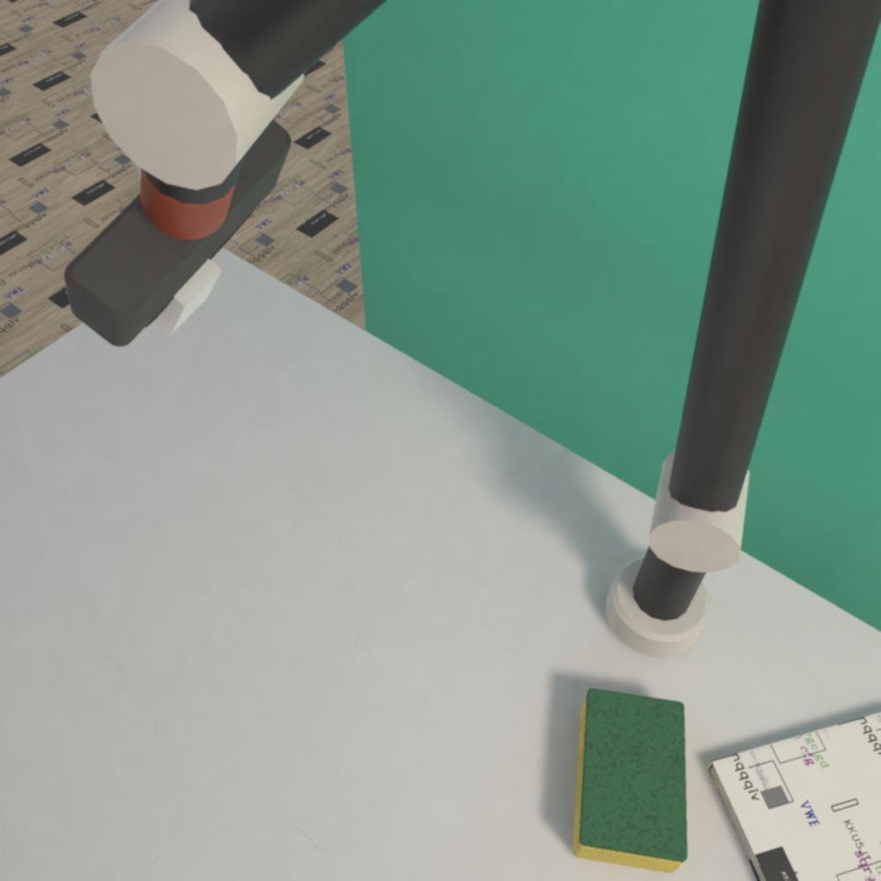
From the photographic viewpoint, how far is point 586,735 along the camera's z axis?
1.955 feet

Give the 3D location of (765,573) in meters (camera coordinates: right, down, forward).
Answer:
(0.273, 0.111, 0.721)

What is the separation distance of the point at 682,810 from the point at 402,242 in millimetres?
835

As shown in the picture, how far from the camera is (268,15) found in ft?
0.965

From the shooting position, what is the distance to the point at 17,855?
58.1cm

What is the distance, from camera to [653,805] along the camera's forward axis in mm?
567

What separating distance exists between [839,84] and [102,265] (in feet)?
1.101

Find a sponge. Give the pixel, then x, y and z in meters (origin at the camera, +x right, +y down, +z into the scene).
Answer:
[631, 781], at (0.128, 0.229, 0.576)

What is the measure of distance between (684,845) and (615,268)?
2.033 feet

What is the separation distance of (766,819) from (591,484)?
0.303 metres

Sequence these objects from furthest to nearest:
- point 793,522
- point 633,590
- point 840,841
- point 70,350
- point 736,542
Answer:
point 793,522 → point 70,350 → point 633,590 → point 840,841 → point 736,542

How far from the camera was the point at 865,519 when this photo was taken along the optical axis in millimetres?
972

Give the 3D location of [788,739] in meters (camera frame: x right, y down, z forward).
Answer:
(0.252, 0.216, 0.620)

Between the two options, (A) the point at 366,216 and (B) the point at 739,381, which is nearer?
(B) the point at 739,381

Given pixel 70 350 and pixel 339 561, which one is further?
pixel 70 350

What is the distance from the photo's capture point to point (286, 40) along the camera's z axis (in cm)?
30.1

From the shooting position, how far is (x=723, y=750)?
629 mm

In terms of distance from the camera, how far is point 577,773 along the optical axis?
0.613m
